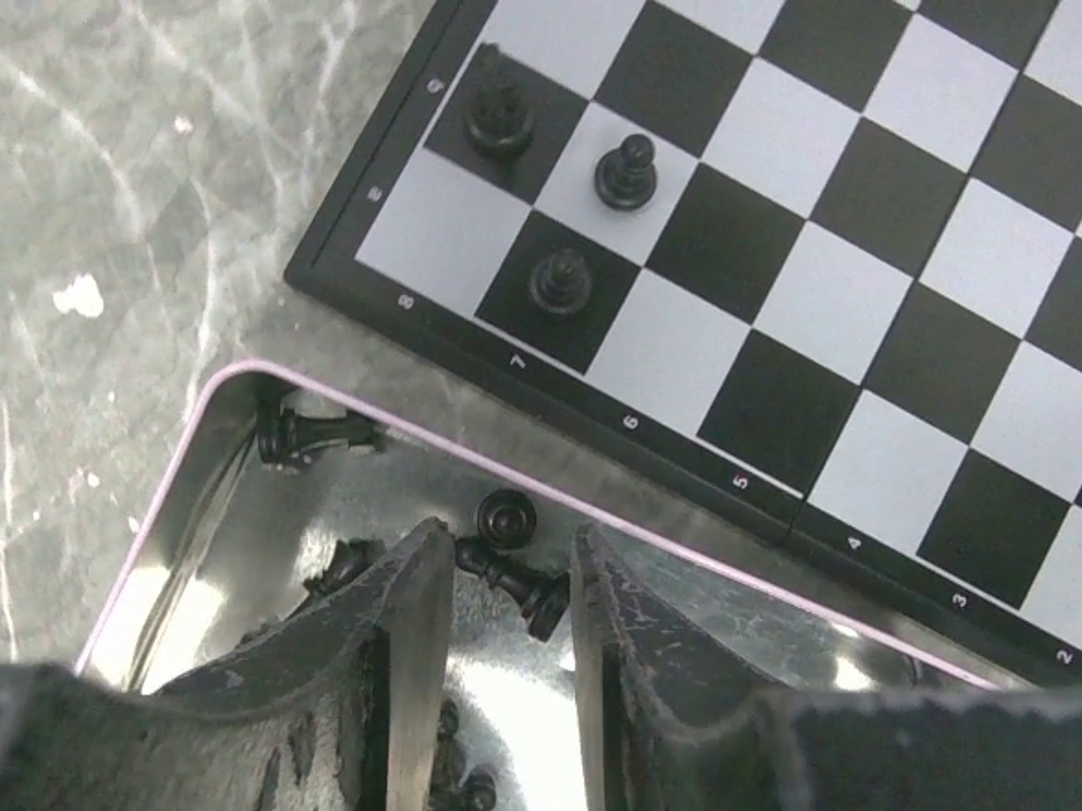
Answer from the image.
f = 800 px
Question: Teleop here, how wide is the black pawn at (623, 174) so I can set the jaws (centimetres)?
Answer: 1.5 centimetres

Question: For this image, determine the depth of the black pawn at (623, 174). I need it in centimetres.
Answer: 19.2 centimetres

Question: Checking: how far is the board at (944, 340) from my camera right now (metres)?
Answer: 0.205 metres

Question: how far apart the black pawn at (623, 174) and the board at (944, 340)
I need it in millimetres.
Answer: 94 millimetres

